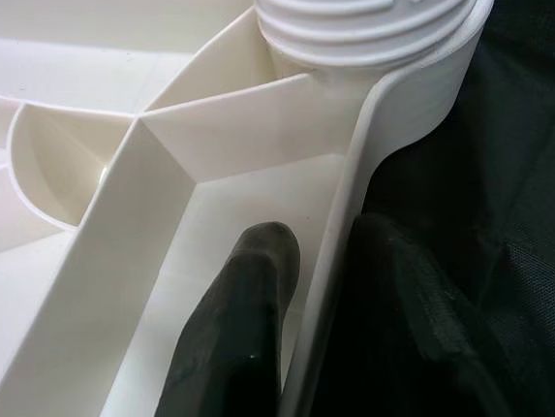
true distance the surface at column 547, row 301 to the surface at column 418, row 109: 54 mm
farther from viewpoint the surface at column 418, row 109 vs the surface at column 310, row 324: the surface at column 418, row 109
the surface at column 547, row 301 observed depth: 87 mm
